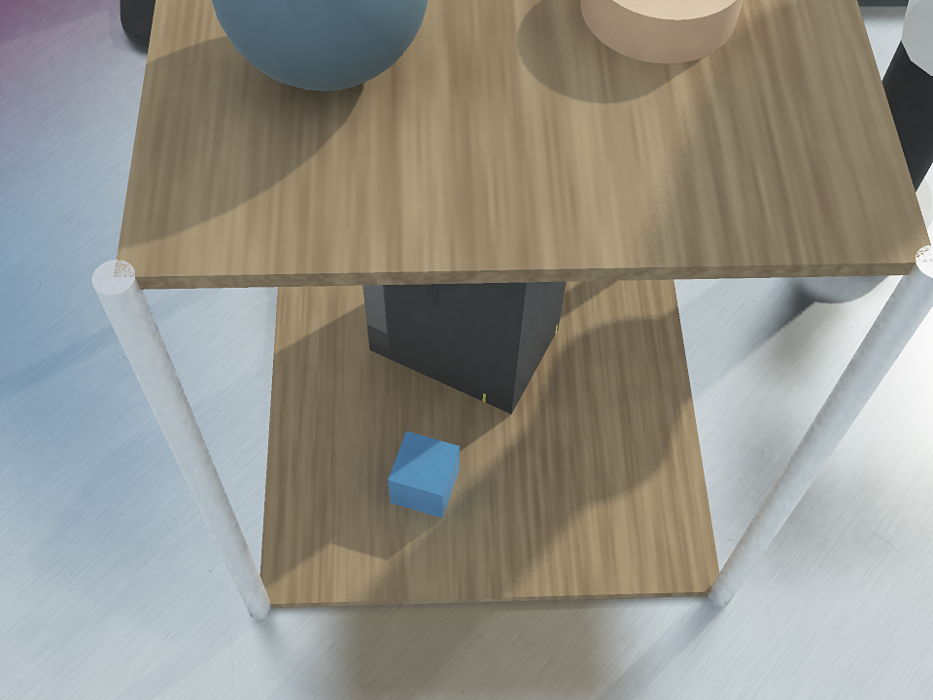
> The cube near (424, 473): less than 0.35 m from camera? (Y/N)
N.
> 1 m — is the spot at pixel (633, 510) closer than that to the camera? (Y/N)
Y.
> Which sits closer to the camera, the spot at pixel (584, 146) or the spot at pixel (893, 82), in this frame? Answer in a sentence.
From the camera's viewpoint, the closer of the spot at pixel (584, 146) and the spot at pixel (893, 82) is the spot at pixel (584, 146).
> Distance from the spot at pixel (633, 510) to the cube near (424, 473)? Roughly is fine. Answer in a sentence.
The distance separating the cube near (424, 473) and the spot at pixel (633, 510) is roughly 0.12 m.
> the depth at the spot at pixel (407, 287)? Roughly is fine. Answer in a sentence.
Along the camera's viewing axis, the spot at pixel (407, 287) is 0.58 m out.
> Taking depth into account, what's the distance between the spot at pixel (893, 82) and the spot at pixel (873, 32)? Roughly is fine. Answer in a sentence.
The vector from the spot at pixel (893, 82) to the spot at pixel (873, 32) has a length of 0.23 m.
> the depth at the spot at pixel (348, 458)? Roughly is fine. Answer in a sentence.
By my estimate, the spot at pixel (348, 458) is 0.62 m from the camera.
